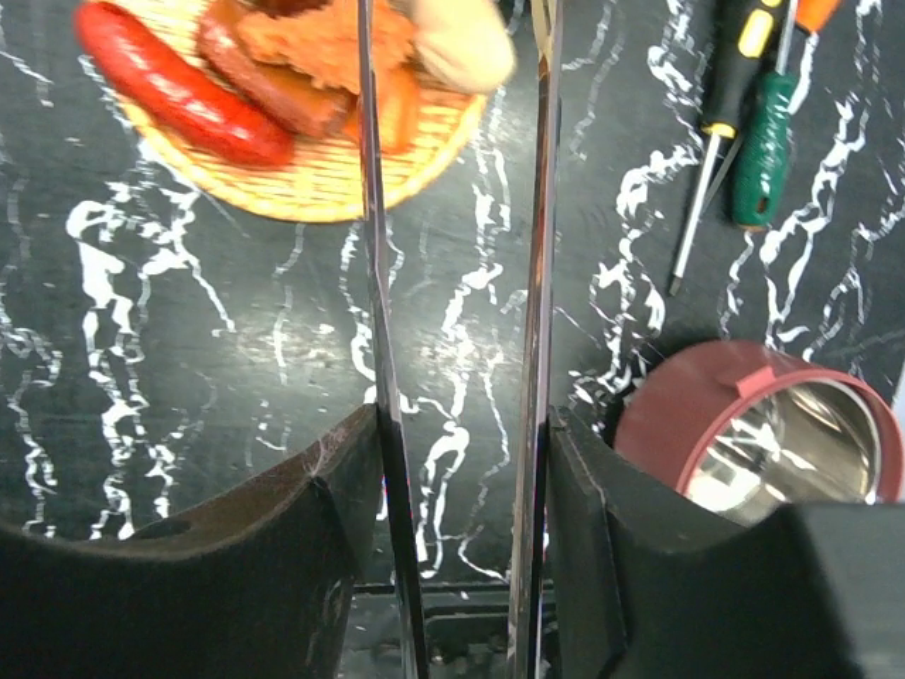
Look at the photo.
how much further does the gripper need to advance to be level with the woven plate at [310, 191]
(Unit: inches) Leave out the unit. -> 6.7
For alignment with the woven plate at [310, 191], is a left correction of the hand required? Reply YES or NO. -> YES
